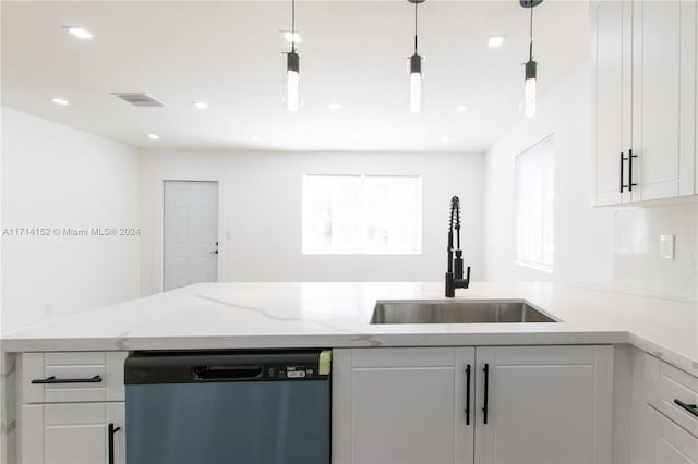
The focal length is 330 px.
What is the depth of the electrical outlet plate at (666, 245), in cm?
166.1
